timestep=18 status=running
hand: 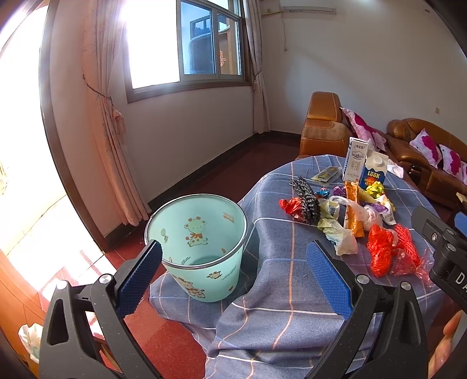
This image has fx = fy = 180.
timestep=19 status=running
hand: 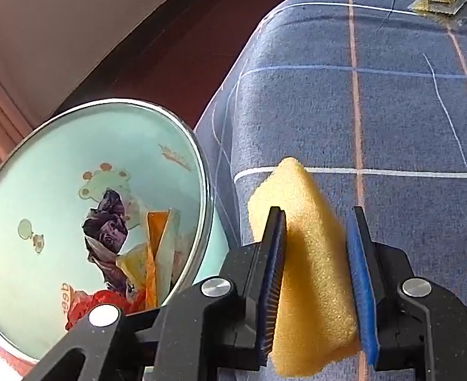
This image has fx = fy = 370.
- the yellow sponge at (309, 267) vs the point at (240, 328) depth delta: 1.5 inches
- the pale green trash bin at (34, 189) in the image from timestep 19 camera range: 12.8 inches
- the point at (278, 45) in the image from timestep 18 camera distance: 76.9 inches
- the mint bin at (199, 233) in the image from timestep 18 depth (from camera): 20.1 inches
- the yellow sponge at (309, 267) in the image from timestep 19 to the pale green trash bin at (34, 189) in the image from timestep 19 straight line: 11.9 inches
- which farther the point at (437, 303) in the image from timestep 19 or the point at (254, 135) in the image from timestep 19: the point at (254, 135) in the image from timestep 19
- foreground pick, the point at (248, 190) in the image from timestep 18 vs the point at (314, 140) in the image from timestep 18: the point at (314, 140) in the image from timestep 18
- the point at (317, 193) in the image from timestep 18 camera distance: 15.0 inches
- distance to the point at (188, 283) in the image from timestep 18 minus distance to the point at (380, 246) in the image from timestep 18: 4.7 inches
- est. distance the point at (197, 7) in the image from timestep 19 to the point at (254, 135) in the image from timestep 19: 65.2 inches
